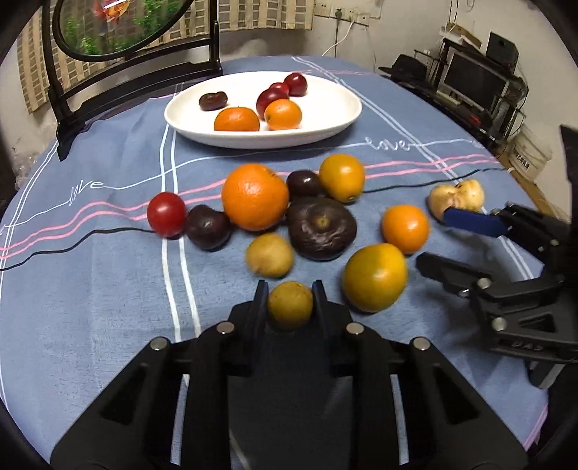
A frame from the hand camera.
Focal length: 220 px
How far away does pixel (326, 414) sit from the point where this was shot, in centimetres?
Approx. 9 centimetres
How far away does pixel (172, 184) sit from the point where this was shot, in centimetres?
Approx. 18 centimetres
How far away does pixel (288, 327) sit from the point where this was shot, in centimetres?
Approx. 11 centimetres
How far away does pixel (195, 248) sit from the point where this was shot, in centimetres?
Approx. 14 centimetres
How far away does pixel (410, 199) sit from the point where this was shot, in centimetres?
Approx. 19 centimetres
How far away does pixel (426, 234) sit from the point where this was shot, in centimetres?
Approx. 14 centimetres
